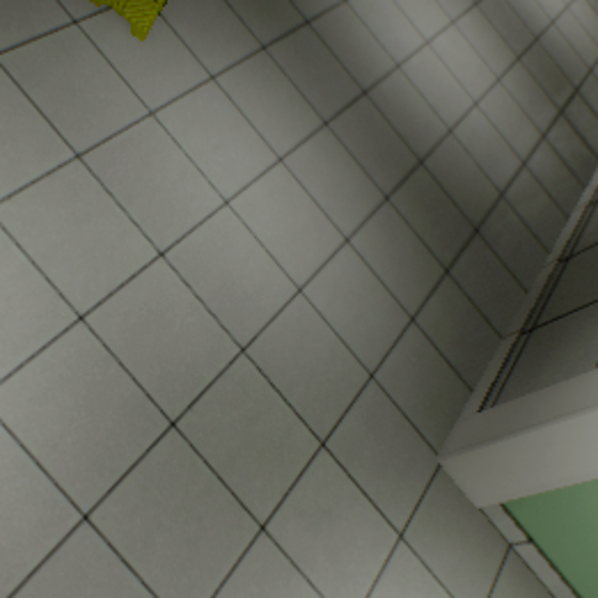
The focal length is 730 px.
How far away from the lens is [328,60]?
4.32 meters

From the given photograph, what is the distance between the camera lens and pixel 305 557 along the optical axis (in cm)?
269

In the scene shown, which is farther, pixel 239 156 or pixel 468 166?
pixel 468 166

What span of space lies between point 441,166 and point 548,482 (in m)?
2.06

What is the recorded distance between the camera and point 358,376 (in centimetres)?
333

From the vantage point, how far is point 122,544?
222cm

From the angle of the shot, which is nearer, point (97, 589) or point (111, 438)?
point (97, 589)

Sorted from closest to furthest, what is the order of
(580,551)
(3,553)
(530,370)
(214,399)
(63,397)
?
(3,553), (63,397), (214,399), (580,551), (530,370)

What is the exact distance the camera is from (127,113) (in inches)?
122

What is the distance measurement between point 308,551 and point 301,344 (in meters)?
0.88

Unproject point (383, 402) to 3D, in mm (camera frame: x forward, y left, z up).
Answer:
(3366, -347, -472)

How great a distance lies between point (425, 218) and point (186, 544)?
2455 mm

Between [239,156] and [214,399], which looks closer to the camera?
[214,399]

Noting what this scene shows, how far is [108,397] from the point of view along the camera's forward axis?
243cm

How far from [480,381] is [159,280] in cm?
184

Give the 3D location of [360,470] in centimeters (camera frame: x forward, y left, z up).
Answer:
(308, -23, -72)

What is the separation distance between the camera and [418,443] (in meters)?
3.39

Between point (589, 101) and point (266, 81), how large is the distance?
141 inches

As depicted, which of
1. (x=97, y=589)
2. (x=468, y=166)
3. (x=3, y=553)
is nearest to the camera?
(x=3, y=553)

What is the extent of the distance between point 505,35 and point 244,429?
4368 millimetres

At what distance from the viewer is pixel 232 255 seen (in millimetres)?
3148

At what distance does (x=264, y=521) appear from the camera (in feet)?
8.66

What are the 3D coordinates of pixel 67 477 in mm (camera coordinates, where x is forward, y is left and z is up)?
(2198, 737, -572)
